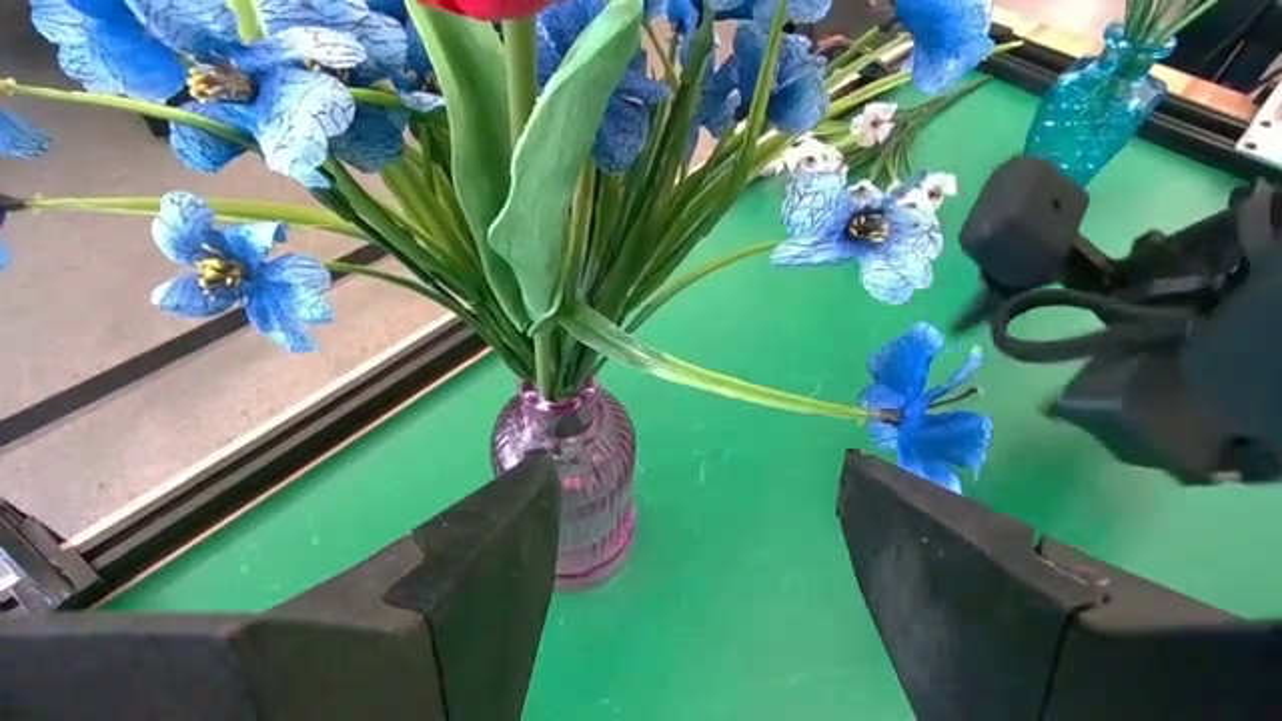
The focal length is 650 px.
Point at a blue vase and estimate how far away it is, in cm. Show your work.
Location: (1102, 99)
Opposite edges: (1068, 71), (1138, 125)
Apparent span = sqrt((1138 - 1068)^2 + (125 - 71)^2) = 88 px
Physical span: about 6.4 cm
Depth = focal length * physical span / apparent span = 650 * 6.4 / 88 = 47.3 cm
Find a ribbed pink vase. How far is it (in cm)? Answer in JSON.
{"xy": [581, 429], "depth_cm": 24.2}
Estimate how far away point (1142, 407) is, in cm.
24.1
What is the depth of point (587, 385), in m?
0.229
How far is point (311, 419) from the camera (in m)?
0.351
